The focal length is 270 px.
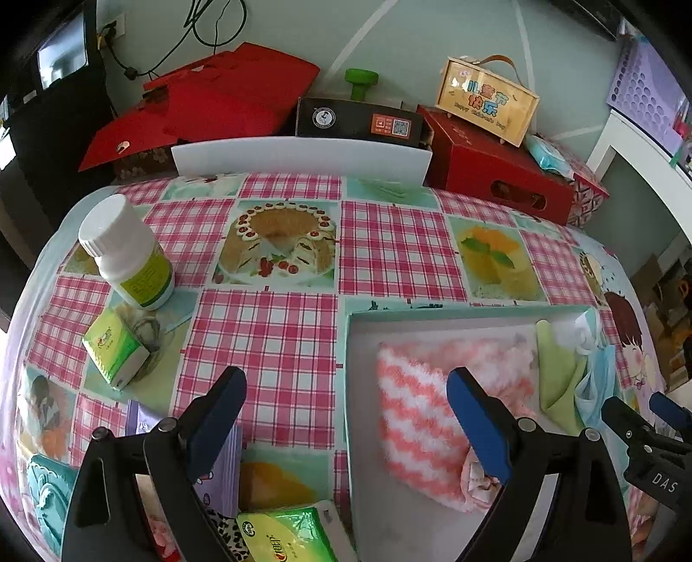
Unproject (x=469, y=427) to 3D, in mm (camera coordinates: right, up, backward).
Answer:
(48, -50, -85)

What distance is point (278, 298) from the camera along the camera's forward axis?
0.701ft

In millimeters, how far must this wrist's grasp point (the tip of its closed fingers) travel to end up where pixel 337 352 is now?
64

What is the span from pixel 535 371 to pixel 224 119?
18.91 inches

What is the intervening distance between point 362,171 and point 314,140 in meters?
0.08

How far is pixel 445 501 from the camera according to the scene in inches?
4.82

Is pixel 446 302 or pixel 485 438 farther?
pixel 446 302

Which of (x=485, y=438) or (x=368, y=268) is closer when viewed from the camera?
(x=485, y=438)

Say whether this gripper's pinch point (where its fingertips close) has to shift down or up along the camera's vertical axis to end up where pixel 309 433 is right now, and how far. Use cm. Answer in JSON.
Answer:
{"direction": "down", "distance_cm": 5.6}

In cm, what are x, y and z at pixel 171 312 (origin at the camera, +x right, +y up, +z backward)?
(-15.3, -1.3, -19.8)

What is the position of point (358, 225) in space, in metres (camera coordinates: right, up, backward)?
(0.014, 0.074, -0.266)

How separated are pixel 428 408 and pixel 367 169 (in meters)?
0.32

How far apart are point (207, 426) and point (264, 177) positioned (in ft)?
0.99

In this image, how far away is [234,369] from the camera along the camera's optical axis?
0.10 meters

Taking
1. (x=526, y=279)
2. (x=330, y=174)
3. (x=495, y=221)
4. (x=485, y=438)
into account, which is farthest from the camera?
(x=330, y=174)

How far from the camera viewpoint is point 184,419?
0.07 metres

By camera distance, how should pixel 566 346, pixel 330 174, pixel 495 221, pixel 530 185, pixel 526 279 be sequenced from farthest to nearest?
pixel 530 185 > pixel 330 174 > pixel 495 221 > pixel 526 279 > pixel 566 346

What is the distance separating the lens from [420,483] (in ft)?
0.42

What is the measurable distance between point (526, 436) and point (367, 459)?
11.5 cm

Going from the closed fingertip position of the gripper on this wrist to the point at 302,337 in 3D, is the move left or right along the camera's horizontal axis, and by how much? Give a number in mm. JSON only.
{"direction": "left", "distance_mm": 31}

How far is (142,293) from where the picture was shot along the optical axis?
0.17m

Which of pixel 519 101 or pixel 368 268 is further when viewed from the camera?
pixel 519 101

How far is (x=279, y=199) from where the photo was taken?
27.8 centimetres

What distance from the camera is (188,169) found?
13.23 inches

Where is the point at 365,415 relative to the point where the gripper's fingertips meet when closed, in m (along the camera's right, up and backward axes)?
(0.014, -0.044, -0.033)

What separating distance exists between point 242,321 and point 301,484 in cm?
13.0

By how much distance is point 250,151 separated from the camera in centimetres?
32.0
